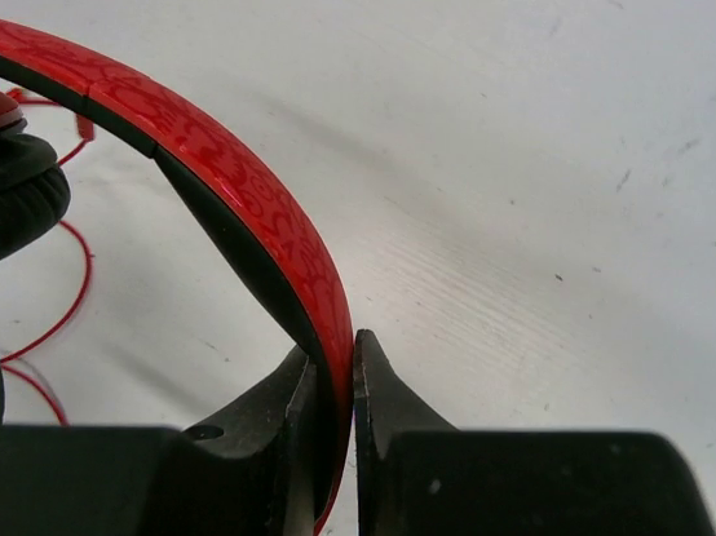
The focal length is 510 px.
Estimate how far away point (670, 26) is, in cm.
30.2
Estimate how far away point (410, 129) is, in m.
0.310
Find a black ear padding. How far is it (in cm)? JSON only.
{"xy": [8, 186], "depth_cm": 11.4}
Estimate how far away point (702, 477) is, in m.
0.274
